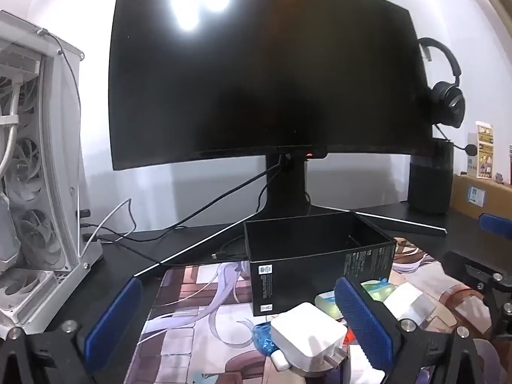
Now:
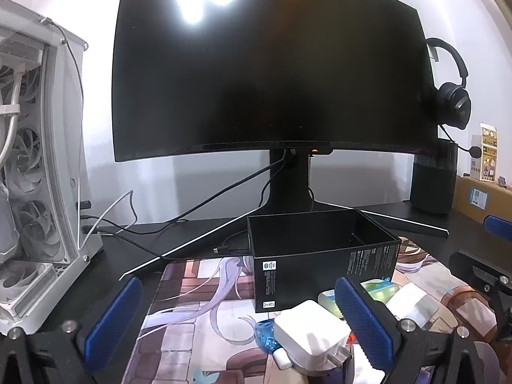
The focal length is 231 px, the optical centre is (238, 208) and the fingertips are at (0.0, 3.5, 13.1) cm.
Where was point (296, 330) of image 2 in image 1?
[293, 332]
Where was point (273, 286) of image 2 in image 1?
[269, 290]
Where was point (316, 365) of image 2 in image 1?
[313, 366]
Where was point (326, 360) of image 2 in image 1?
[322, 361]
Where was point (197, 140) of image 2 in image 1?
[194, 147]
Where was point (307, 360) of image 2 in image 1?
[304, 362]
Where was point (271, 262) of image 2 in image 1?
[267, 266]
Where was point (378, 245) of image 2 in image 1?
[374, 246]
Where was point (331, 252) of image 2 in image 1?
[328, 254]
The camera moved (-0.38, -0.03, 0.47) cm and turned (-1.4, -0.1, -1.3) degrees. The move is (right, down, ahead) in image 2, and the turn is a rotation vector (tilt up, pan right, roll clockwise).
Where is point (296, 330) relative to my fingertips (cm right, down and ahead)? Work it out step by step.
Match in image 1: (293, 332)
Lens distortion: too large to triangulate
Depth by eye: about 15.9 cm
Right of the camera: about 4.6 cm
Down from the camera: about 9.6 cm
Offset = (right, down, depth) - fingertips = (4.6, 9.6, 15.9) - (0.0, 3.5, 13.1) = (4.6, 6.1, 2.8) cm
Is that point where the fingertips would close? no
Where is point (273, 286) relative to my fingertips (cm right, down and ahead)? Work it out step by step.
Match in image 1: (269, 290)
Lens distortion: small
Without the rotation = (269, 290) rotated by (1.4, 0.1, 1.3) degrees = (267, 284)
Disparity in x = 267 - 273 = -6 px, too small to triangulate
Depth by eye: about 22.4 cm
Right of the camera: about 3.5 cm
Down from the camera: about 7.9 cm
Offset = (right, down, depth) - fingertips = (3.5, 7.9, 22.4) - (0.0, 3.5, 13.1) = (3.5, 4.4, 9.3) cm
Is that point where the fingertips would close? no
